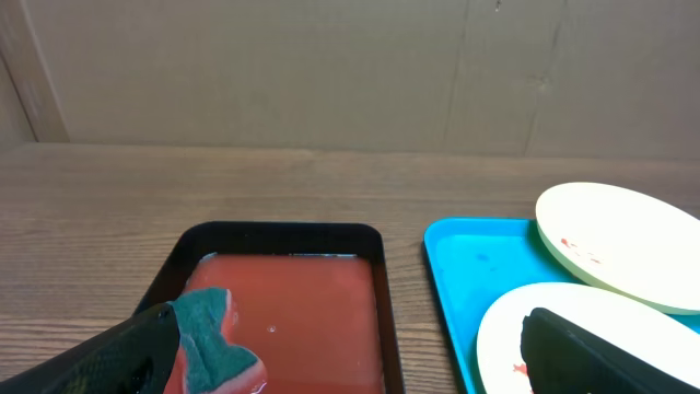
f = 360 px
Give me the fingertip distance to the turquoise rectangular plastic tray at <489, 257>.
314 mm in a straight line.
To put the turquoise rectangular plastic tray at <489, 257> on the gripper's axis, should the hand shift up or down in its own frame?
You'd move down.
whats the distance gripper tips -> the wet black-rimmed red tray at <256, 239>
Looks like 278 mm.
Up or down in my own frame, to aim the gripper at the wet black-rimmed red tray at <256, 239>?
It's down in the gripper's frame.
